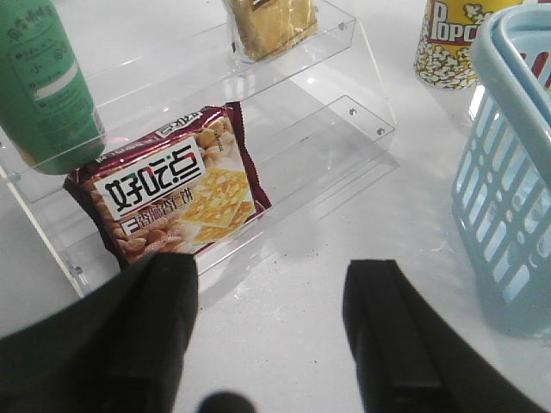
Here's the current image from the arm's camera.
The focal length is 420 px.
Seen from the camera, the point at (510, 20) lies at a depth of 319 millimetres.
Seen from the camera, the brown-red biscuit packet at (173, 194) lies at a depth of 328 millimetres.
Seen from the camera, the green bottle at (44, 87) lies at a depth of 272 millimetres.
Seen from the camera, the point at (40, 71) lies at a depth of 265 millimetres.
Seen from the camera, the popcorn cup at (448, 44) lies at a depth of 506 millimetres.
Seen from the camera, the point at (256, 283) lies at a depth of 376 millimetres.
